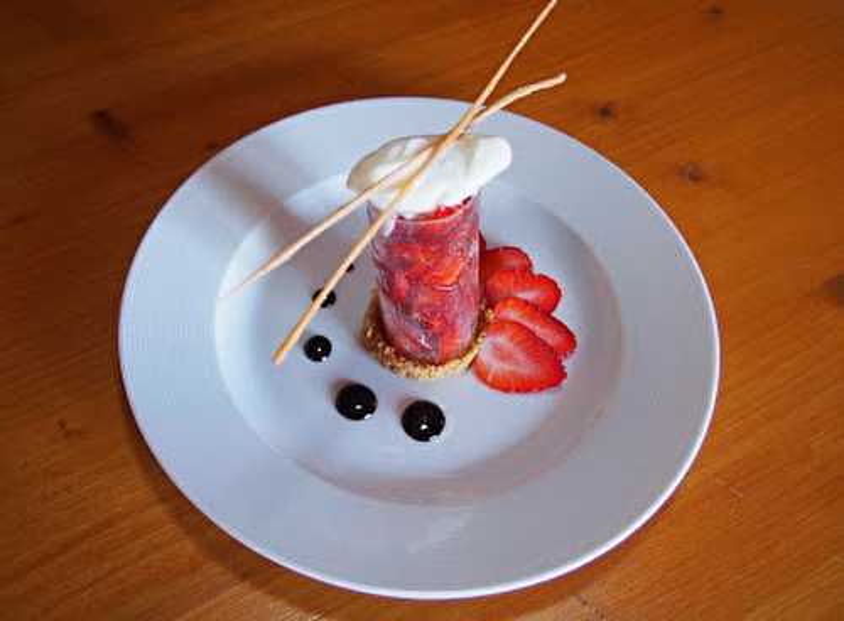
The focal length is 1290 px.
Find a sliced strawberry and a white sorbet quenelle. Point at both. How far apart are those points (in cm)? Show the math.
Sliced strawberry: at (517, 360), depth ≈ 59.3 cm
White sorbet quenelle: at (438, 176), depth ≈ 52.7 cm
Offset in the image plane ≈ 8.6 cm
Depth offset = 59.3 − 52.7 = 6.6 cm
Distance = √(offset in the image plane² + depth offset²) = √(8.6² + 6.6²) = 10.8 cm
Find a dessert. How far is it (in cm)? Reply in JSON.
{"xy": [431, 247], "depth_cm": 55.3}
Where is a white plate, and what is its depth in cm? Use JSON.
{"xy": [490, 437], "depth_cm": 57.6}
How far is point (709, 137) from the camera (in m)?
0.688
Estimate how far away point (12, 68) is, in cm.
72.9
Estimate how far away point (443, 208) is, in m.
0.536
